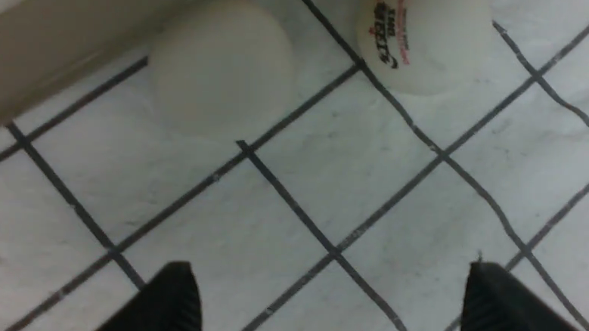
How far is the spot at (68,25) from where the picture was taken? 11.2 cm
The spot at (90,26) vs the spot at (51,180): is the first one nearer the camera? yes
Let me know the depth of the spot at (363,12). 20.0 cm
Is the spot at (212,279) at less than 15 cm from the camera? no
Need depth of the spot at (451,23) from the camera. 18.9 cm
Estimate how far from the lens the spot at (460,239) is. 21.0 cm
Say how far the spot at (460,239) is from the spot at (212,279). 7.6 cm
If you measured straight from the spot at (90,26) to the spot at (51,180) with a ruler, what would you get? 9.0 cm
